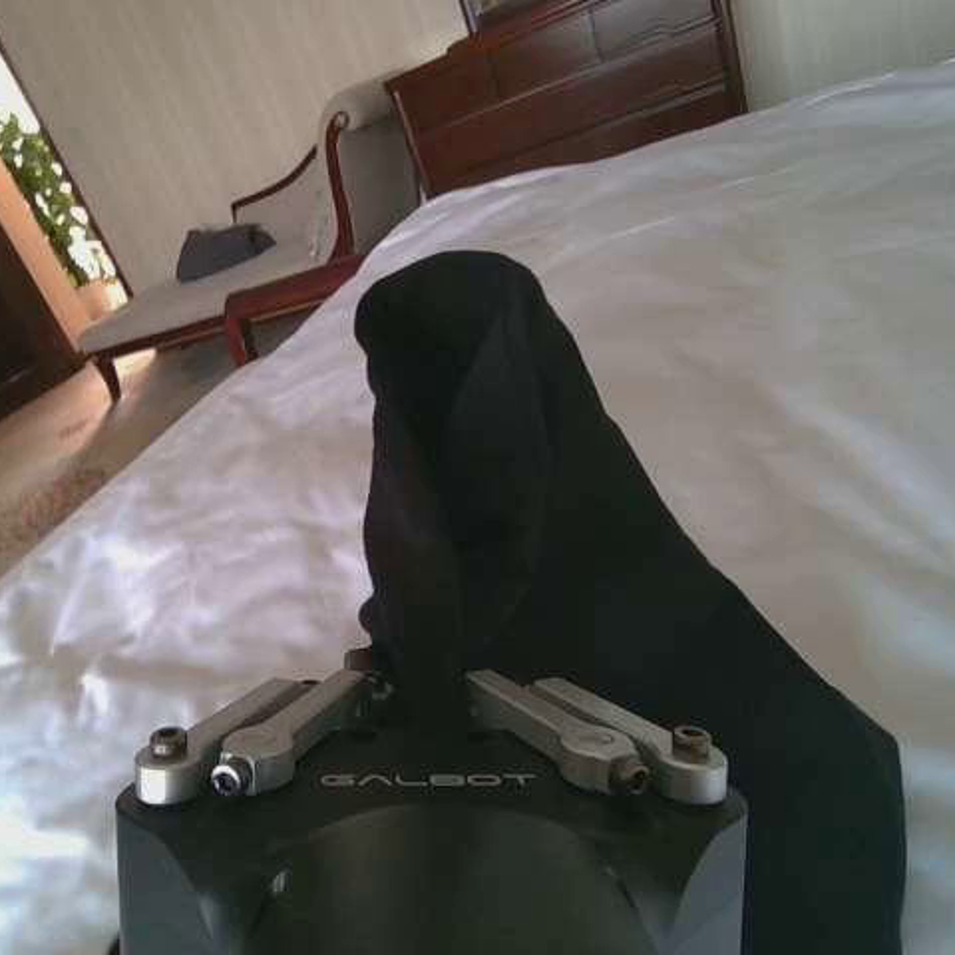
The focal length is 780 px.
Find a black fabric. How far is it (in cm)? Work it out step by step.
Pixel: (209, 249)
Edge pixels: (179, 261), (263, 229)
Apparent span = sqrt((263 - 179)**2 + (261 - 229)**2) = 90 px
Actual span ~ 43.4 cm
Depth = focal length * actual span / apparent span = 780 * 43.4 / 90 = 376.1 cm
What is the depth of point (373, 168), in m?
3.022
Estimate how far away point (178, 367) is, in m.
4.052
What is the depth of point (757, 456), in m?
0.466
